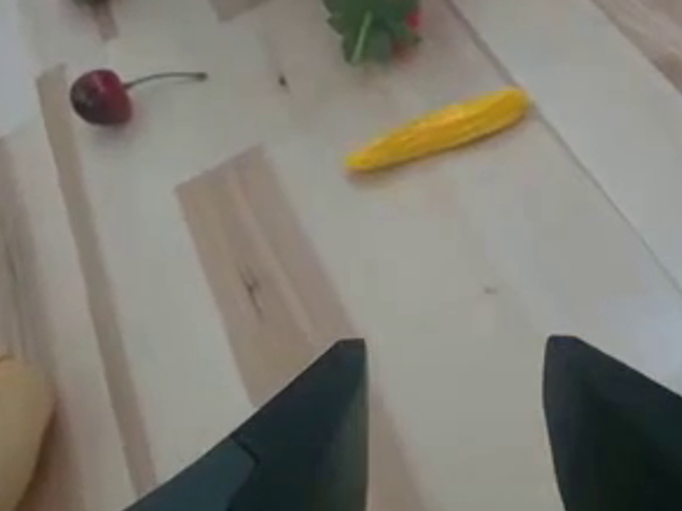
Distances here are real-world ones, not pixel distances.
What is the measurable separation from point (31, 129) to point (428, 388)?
217 millimetres

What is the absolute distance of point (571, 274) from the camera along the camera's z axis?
0.773ft

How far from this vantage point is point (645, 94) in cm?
26.0

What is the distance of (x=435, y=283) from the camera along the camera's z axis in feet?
0.813

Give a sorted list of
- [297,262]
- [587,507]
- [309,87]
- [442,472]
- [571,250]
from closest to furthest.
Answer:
[587,507]
[442,472]
[571,250]
[297,262]
[309,87]

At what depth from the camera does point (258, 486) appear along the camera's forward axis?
0.065m

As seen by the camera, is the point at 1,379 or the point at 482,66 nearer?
the point at 1,379

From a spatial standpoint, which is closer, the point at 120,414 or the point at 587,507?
the point at 587,507

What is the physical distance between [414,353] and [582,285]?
56 mm

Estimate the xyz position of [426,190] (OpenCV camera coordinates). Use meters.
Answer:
(0.030, -0.023, 0.266)

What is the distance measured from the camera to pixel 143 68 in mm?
338

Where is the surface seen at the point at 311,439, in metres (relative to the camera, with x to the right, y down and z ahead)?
(-0.003, 0.018, 0.074)

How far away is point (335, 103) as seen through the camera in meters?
0.298

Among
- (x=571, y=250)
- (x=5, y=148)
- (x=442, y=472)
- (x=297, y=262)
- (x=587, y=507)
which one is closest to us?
(x=587, y=507)

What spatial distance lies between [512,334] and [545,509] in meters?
0.052

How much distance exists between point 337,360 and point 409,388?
0.140m

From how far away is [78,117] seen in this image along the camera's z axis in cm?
33.5

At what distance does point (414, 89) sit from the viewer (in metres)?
0.290

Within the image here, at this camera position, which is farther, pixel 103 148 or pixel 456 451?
pixel 103 148

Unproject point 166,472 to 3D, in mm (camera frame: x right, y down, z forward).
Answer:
(-54, 68, 243)

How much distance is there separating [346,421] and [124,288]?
0.216 m

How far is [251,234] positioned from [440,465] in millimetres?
109

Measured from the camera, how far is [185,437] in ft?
0.809
